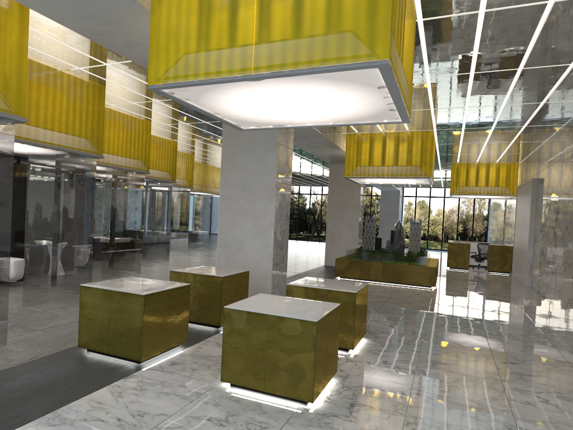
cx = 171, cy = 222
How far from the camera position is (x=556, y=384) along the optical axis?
7546 millimetres

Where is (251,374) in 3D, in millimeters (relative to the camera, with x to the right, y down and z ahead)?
(1091, 2059, 6472)

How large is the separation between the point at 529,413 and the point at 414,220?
1560 centimetres

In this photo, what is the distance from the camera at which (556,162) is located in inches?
653

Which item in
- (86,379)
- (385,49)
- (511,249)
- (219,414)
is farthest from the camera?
(511,249)

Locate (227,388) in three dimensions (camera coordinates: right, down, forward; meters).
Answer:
(0.79, 2.33, 6.71)

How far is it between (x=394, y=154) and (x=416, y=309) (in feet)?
23.5

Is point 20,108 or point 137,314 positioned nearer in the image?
point 137,314

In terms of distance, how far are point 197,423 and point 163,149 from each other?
17788 mm

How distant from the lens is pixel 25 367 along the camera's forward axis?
23.6 ft

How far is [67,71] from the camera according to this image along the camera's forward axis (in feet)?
39.8

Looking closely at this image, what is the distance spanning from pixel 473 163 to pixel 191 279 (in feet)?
75.7

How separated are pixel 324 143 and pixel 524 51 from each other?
9116mm

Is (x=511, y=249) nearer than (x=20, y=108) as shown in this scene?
No

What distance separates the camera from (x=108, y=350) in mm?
7697

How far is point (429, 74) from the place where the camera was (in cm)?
1103

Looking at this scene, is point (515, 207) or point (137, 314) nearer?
point (137, 314)

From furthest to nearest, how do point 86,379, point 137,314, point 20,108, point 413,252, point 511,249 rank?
point 511,249 → point 413,252 → point 20,108 → point 137,314 → point 86,379

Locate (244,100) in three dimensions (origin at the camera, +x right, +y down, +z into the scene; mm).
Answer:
(1115, -1814, 7118)

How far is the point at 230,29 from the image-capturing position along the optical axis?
5995mm

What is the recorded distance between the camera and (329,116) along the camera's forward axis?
26.0 feet

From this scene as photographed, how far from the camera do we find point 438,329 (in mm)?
11123

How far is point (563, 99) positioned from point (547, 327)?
5983mm
